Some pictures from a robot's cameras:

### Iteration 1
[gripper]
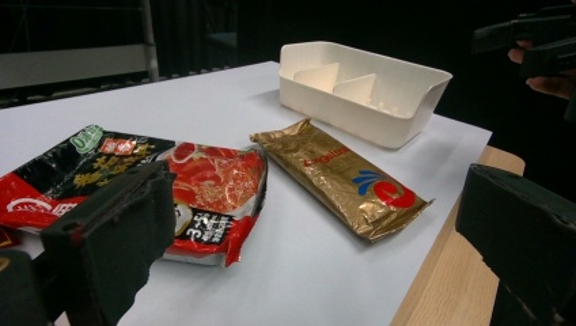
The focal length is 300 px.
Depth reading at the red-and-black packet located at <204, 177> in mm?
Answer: 249 mm
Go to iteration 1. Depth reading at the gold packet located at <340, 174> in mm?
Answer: 297 mm

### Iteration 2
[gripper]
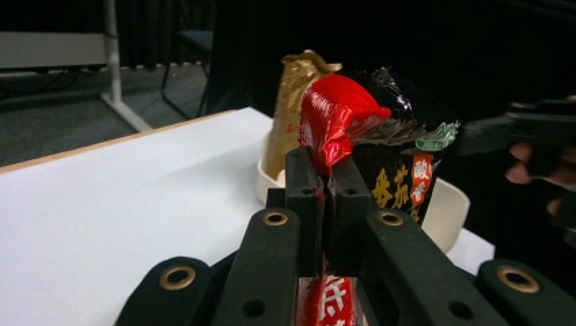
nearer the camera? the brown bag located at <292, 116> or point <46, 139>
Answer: the brown bag located at <292, 116>

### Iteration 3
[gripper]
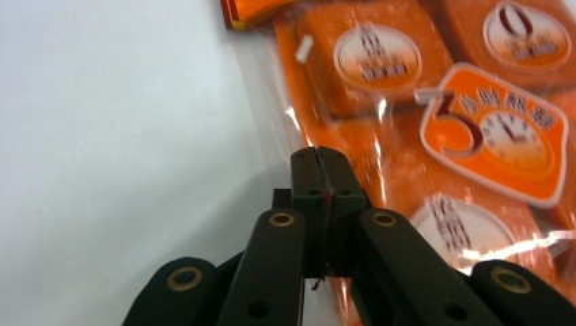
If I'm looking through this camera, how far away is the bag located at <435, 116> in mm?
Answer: 103 mm
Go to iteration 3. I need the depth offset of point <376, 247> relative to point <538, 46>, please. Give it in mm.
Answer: -59 mm
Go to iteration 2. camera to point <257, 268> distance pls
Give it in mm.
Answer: 56 mm
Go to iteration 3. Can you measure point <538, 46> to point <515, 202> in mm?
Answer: 74 mm
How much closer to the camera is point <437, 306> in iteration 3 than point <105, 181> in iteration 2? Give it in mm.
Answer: 310 mm
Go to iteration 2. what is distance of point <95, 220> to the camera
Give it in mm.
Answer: 308 mm
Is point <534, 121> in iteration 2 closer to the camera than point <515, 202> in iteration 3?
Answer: no
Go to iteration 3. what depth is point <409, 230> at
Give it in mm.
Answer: 67 mm
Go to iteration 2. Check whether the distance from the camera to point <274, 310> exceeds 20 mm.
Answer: yes
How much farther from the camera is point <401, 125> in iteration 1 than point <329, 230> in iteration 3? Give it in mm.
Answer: 296 mm
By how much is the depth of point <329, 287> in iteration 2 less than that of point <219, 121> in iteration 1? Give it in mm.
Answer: 325 mm
